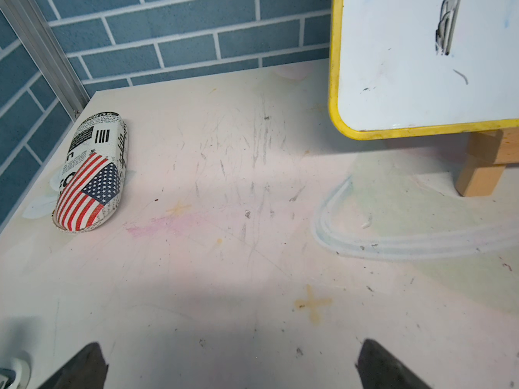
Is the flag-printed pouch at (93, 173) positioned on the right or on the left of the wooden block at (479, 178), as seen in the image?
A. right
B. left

B

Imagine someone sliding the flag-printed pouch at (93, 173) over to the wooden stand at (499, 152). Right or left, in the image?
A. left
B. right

B

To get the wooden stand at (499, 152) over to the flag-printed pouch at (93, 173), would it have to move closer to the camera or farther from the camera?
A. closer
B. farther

B

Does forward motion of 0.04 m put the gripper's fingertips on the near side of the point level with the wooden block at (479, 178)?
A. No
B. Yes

B

